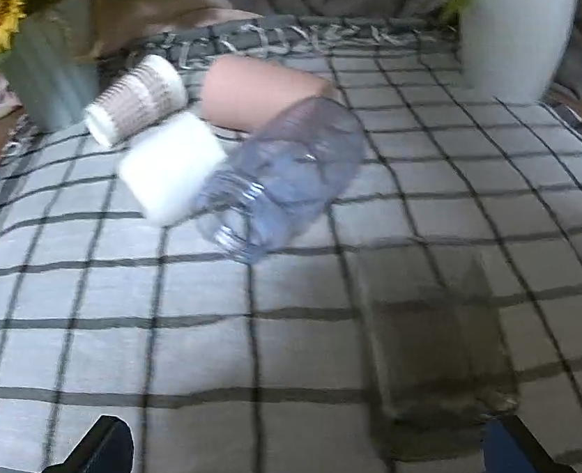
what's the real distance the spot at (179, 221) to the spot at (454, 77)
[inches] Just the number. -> 15.7
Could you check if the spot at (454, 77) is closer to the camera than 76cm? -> Yes.
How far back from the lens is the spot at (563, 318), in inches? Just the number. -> 8.8
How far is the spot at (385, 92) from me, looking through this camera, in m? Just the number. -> 0.457
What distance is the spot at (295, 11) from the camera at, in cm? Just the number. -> 56.2
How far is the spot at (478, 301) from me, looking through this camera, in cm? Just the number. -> 24.0
